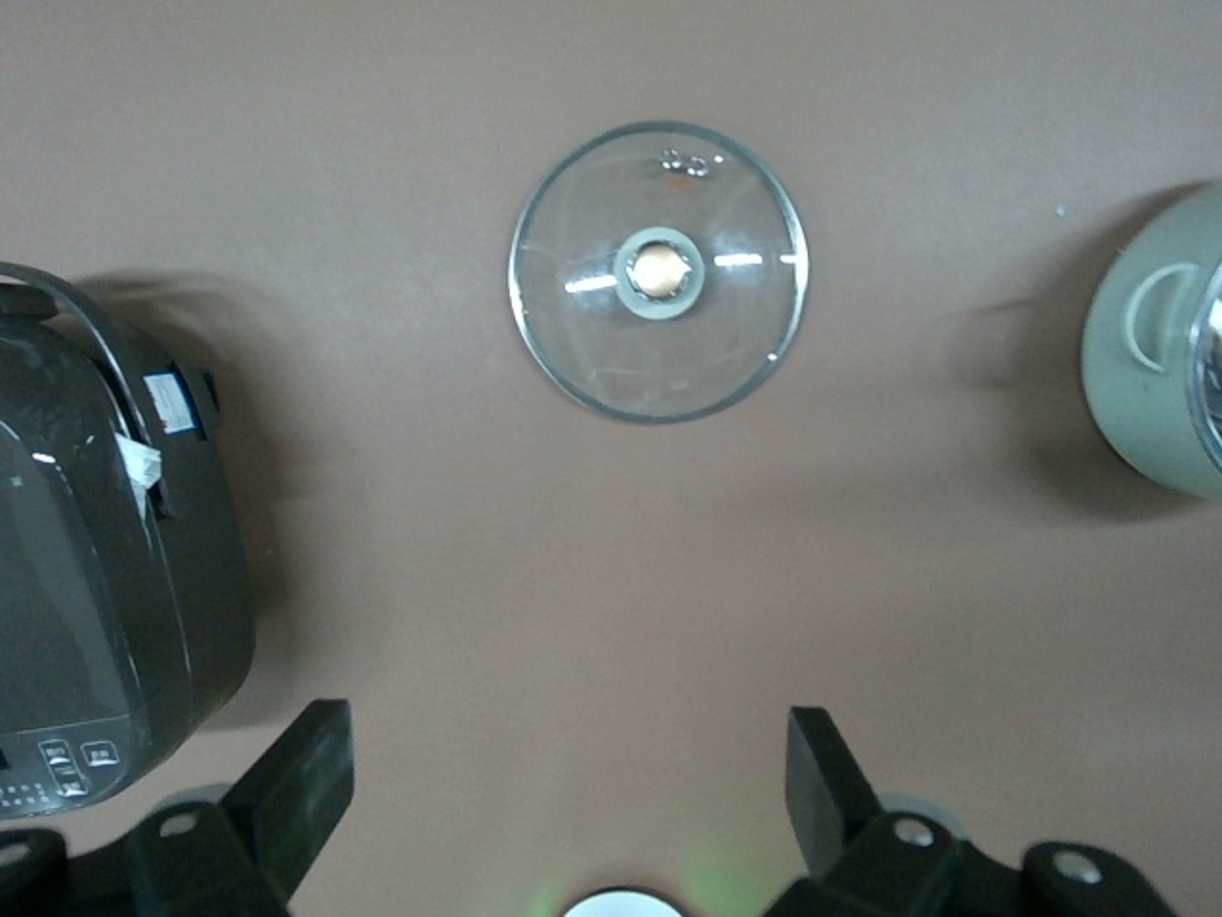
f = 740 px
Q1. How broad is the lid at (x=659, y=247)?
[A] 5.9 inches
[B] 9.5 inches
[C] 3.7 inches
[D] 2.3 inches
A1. B

